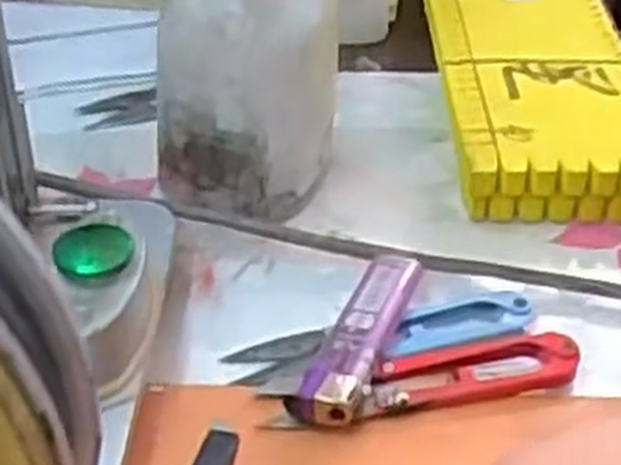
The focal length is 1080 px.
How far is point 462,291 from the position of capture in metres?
0.374

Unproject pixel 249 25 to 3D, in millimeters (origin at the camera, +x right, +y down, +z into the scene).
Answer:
(-20, -69, 359)

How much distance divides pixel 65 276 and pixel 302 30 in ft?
0.414

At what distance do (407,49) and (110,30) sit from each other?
0.475 ft

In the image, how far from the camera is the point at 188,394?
1.105 ft

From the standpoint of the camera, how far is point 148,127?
455 mm

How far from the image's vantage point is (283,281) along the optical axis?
1.260 feet

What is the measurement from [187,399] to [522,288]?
122 millimetres

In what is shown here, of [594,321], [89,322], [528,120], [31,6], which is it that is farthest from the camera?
[31,6]

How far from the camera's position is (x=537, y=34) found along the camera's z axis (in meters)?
0.481

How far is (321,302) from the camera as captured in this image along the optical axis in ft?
1.239

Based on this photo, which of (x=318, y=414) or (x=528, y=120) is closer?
(x=318, y=414)

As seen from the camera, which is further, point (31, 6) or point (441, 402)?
point (31, 6)

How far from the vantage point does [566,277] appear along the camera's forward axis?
37.7 centimetres

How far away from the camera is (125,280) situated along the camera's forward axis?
309 mm

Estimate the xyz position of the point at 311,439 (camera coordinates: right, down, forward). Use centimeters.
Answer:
(0.0, 6.1, 32.1)

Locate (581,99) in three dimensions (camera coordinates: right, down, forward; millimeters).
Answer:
(111, -55, 443)

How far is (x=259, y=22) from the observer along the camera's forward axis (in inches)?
14.13

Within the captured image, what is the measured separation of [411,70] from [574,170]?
4.79 inches

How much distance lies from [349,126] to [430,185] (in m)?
0.050

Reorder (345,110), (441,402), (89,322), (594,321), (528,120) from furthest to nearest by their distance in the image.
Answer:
(345,110) > (528,120) > (594,321) > (441,402) > (89,322)

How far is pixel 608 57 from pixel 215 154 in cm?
18.2

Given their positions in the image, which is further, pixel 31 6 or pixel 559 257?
pixel 31 6
